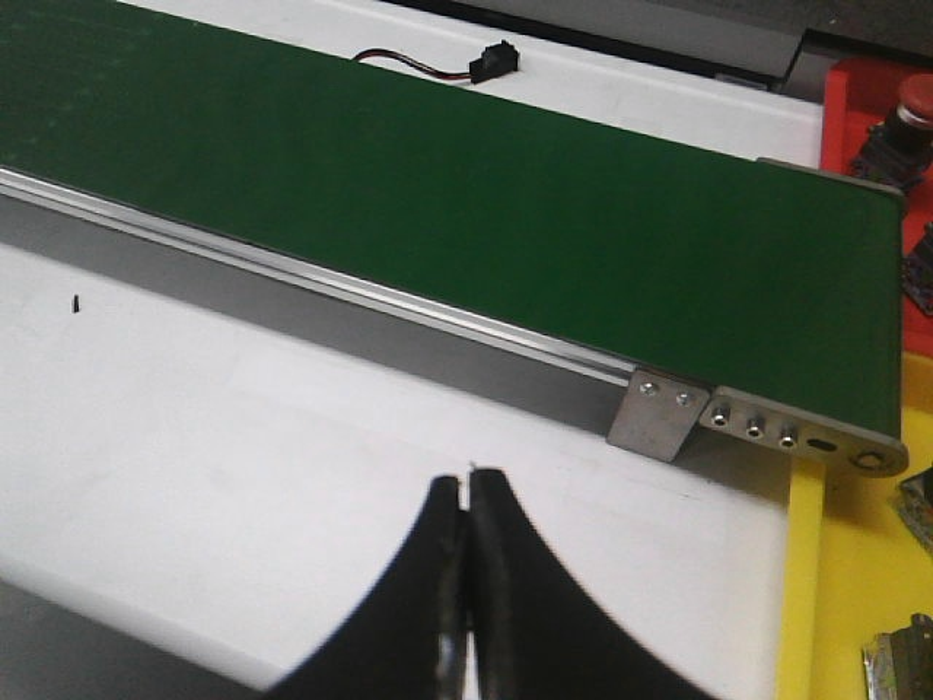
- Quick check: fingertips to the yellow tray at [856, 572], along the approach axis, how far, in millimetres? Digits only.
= 175
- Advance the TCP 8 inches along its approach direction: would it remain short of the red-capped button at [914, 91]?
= Yes.
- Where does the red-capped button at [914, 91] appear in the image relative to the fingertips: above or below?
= Above.
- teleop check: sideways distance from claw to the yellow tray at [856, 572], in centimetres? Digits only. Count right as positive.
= +17.6
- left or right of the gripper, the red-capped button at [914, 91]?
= right
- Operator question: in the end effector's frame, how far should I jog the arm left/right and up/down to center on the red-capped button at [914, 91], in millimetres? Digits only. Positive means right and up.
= +255, +55
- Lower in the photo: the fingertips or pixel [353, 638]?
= Pixel [353, 638].
